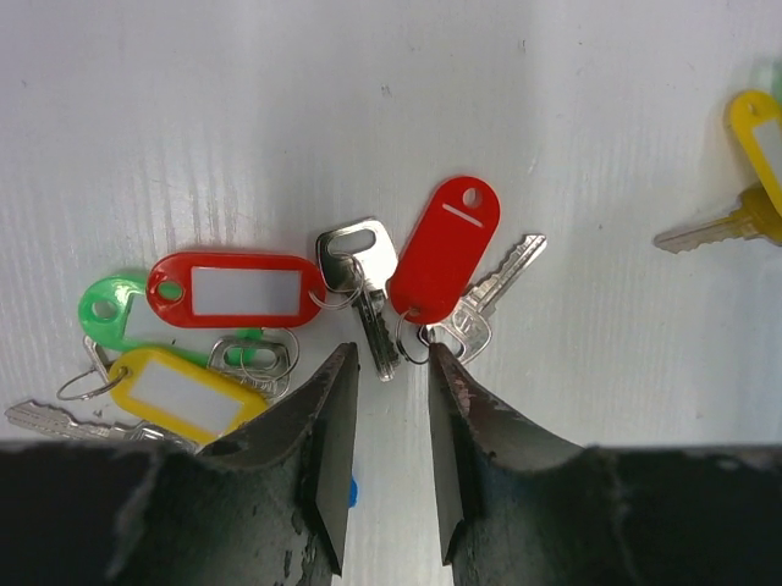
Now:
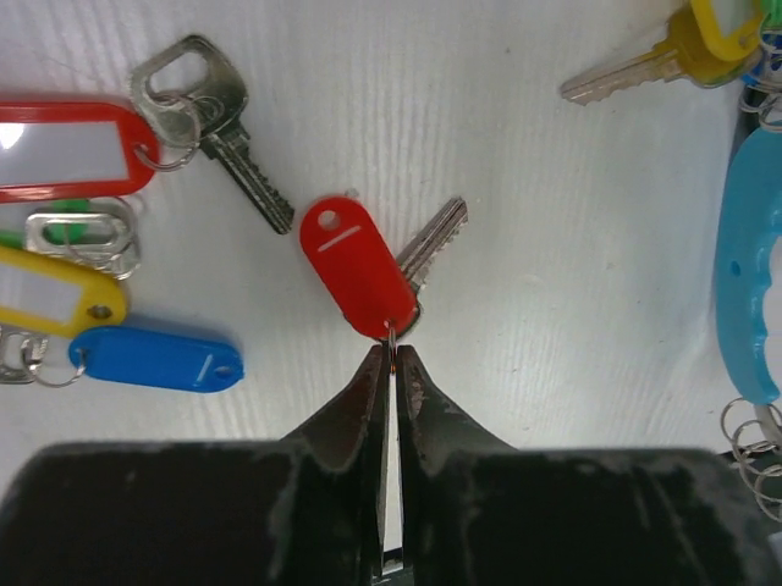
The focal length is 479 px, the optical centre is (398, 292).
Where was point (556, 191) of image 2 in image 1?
[644, 341]
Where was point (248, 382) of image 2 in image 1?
[355, 512]
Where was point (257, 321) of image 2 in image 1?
[373, 449]
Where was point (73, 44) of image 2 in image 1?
[282, 217]
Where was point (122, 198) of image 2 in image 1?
[291, 330]
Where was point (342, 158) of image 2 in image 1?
[464, 306]
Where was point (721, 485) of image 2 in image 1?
on the gripper
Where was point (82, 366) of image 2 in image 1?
hidden
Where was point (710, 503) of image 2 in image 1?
on the gripper
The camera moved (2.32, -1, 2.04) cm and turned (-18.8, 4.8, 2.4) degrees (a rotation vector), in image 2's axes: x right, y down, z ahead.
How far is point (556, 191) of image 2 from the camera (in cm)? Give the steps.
Same point in image 1: (644, 341)
Lens distortion: small
Without the rotation = (644, 341) rotated by (18.8, -4.8, -2.4) degrees = (599, 173)
Disparity in x = 599 - 556 = 43 px
Pixels from centre = 599 - 398 = 201 px
Depth = (focal length * move right - pixels from centre * move ahead) / disparity = (479 * 2.32 - 201 * 2.04) / 43 = (1111.28 - 410.04) / 43 = 701.24 / 43 = 16.3 cm
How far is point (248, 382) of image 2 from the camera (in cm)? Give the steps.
Same point in image 1: (355, 512)
Lens distortion: small
Without the rotation = (355, 512) rotated by (18.8, -4.8, -2.4) degrees = (325, 345)
Disparity in x = 325 - 248 = 77 px
Pixels from centre = 325 - 398 = -73 px
Depth = (focal length * move right - pixels from centre * move ahead) / disparity = (479 * 2.32 - (-73) * 2.04) / 77 = (1111.28 - (-148.92)) / 77 = 1260.2 / 77 = 16.4 cm
